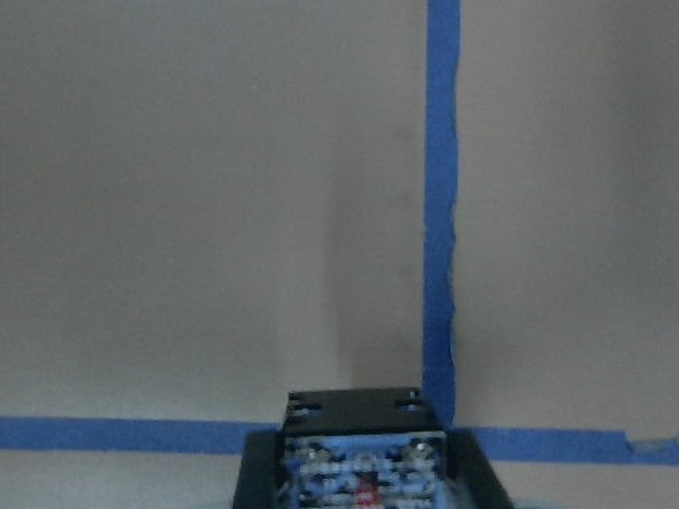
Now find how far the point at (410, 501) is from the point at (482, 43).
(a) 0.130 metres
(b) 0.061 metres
a
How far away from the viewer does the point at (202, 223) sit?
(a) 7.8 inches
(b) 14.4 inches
a
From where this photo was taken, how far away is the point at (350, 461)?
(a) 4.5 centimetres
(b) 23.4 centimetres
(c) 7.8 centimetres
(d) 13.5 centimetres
d
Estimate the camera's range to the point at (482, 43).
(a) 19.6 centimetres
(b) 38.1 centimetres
a
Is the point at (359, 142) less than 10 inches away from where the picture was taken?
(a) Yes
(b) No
a
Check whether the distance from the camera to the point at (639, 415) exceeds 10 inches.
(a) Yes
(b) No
b
